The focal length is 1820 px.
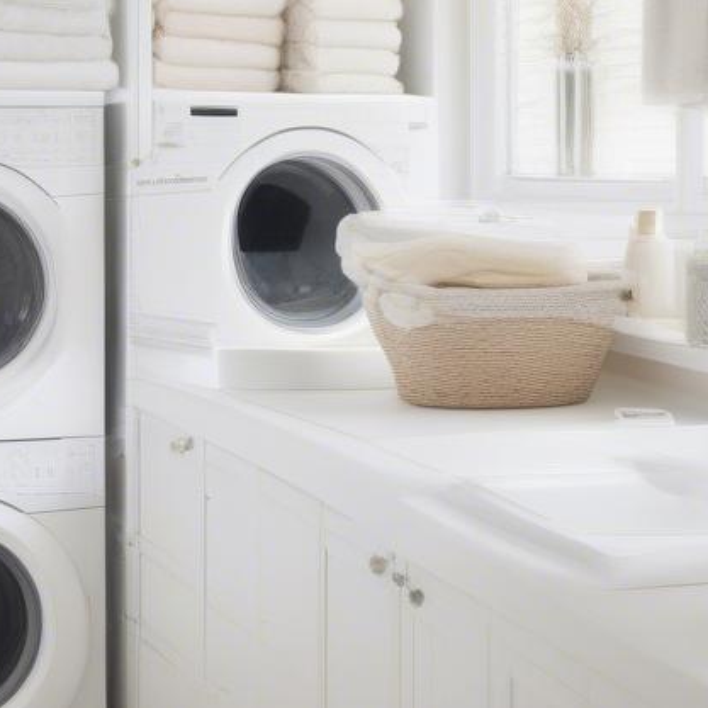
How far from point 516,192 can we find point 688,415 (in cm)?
83

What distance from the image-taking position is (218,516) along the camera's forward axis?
10.3 ft

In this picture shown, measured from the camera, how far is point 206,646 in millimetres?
3218

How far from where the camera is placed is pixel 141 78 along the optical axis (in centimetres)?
352

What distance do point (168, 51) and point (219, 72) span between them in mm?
116

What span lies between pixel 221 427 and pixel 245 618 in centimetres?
33

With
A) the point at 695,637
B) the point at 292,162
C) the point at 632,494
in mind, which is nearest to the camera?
the point at 695,637

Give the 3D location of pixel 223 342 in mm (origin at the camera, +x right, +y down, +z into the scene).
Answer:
(-263, -24, 3640)

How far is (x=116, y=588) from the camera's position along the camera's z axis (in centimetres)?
368

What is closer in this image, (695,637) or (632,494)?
(695,637)

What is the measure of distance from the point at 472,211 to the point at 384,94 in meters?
0.42

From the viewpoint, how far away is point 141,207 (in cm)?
354

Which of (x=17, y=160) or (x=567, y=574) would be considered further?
(x=17, y=160)

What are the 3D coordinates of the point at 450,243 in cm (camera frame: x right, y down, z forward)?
(17, -19, 314)

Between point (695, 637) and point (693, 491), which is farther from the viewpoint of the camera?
point (693, 491)

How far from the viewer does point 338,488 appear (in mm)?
2591

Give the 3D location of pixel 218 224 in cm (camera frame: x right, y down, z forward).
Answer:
(-27, -26, 360)

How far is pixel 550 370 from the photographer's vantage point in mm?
3155

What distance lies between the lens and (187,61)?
359 cm

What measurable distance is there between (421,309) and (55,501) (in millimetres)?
895

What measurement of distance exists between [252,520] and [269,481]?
10 centimetres

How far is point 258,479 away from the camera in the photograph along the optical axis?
9.67 feet

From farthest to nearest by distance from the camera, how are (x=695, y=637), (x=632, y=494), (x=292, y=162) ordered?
(x=292, y=162)
(x=632, y=494)
(x=695, y=637)
